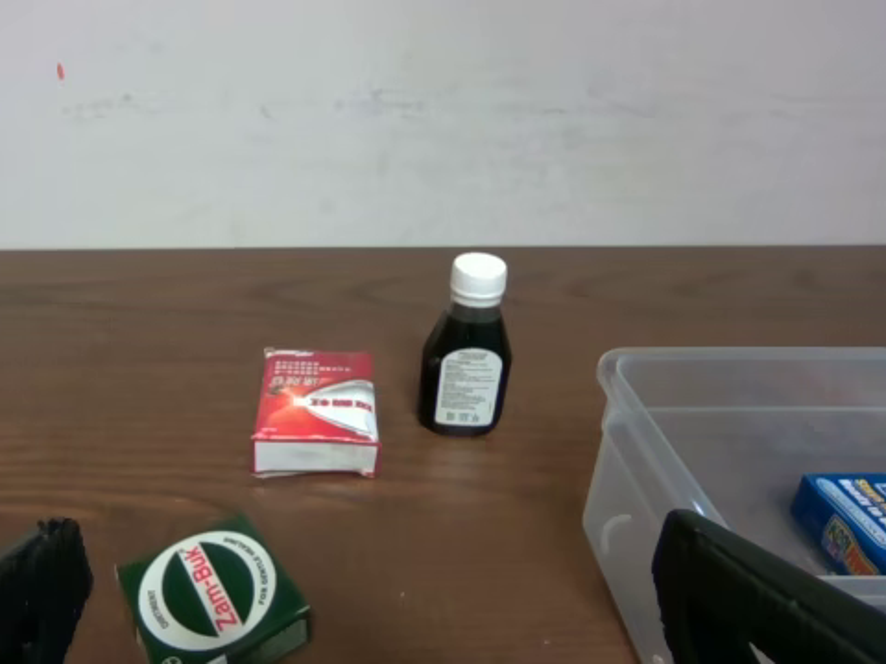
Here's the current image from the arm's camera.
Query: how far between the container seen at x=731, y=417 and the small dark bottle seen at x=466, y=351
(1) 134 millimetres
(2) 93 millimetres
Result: 1
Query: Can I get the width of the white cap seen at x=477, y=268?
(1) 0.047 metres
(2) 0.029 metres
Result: 2
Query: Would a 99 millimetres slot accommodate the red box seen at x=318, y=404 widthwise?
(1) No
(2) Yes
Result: 2
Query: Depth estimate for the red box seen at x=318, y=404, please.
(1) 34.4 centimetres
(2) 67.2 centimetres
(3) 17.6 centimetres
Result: 1
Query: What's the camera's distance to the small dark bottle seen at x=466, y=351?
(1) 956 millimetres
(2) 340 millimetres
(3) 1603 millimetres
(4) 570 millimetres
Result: 2
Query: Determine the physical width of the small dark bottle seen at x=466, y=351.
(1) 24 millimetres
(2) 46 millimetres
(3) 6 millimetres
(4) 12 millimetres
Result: 2
